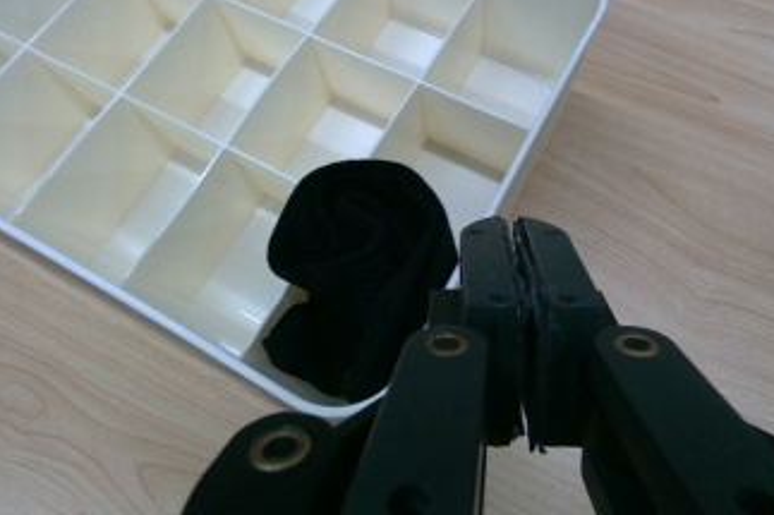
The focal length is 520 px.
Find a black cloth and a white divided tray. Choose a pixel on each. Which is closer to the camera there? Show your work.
Black cloth: at (360, 245), depth: about 16.9 cm
White divided tray: at (183, 68), depth: about 25.3 cm
Depths: 16.9 < 25.3
Closer to the camera: black cloth
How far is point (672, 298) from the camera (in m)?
0.236
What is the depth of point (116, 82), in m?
0.285
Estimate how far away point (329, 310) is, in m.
0.187
